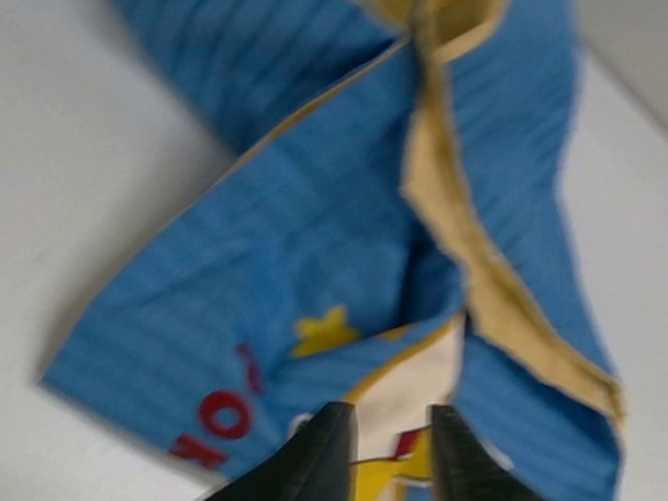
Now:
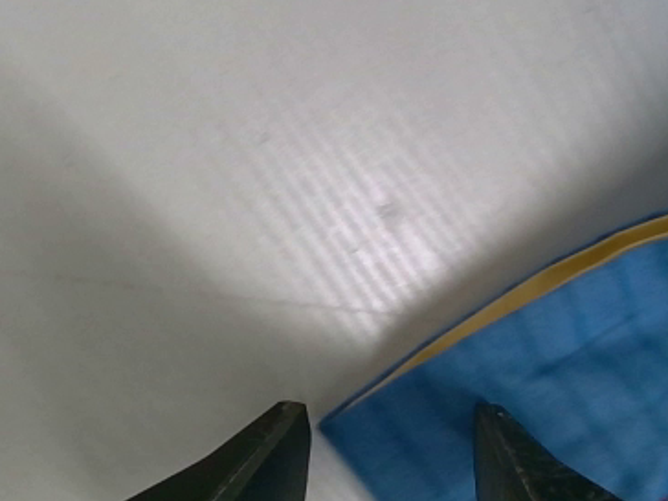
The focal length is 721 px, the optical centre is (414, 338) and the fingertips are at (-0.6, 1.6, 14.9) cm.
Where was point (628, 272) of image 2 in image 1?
[175, 235]
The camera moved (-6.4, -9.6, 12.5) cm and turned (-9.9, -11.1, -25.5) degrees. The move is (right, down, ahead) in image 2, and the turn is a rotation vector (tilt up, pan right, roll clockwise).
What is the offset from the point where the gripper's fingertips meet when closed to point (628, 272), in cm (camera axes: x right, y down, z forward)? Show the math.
In image 1: (175, 235)
Lens distortion: small
With the camera's turn undone = (175, 235) rotated by (9.9, 11.1, 25.5) degrees = (405, 48)
Disparity in y = 48 - 272 = -224 px
Pixels from centre = 48 - 338 = -290 px
Depth = (focal length · move down - pixels from centre · move ahead) / disparity = (721 · (-9.6) - (-290) · 12.5) / (-224) = (-6921.6 - (-3625)) / (-224) = -3296.6 / (-224) = 14.7 cm
Right of the camera = (x - centre x) · depth / focal length = (628 - 414) · 14.7 / 721 = 4.4 cm
Down from the camera = (y - centre y) · depth / focal length = (272 - 338) · 14.7 / 721 = -1.3 cm
From the fingertips = (right, down, depth) - fingertips = (4.4, -1.3, 14.7) - (-0.6, 1.6, 14.9) = (5.0, -2.9, -0.2) cm
Is that point where the fingertips would close? no
